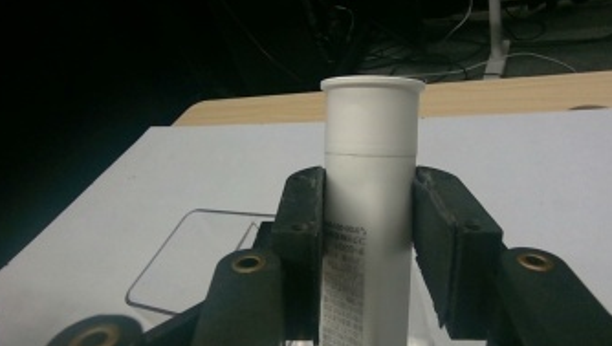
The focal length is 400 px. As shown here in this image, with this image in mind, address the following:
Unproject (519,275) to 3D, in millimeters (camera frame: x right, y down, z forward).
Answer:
(35, 17, 63)

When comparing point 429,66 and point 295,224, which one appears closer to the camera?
point 295,224

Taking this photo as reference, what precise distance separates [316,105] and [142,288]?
372mm

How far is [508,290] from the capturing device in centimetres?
6.2

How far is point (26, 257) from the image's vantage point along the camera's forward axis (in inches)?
17.72

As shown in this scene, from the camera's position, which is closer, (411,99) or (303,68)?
(411,99)

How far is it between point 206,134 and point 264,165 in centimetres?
13.7

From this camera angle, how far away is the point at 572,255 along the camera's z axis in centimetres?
23.6

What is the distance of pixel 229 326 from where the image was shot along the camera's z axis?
0.06 metres

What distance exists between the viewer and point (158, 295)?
204 mm

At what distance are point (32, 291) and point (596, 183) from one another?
499mm

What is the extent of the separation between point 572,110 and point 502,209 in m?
0.13

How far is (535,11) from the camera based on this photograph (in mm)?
1707

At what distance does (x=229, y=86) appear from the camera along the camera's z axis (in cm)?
157.8

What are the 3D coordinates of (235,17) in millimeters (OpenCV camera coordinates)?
(-253, -564, 1468)

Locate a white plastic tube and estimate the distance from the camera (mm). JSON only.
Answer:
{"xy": [369, 224], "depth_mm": 89}

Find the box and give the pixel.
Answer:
[213,260]

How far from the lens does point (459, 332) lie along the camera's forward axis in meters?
0.07

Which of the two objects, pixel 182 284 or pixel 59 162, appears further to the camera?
pixel 59 162
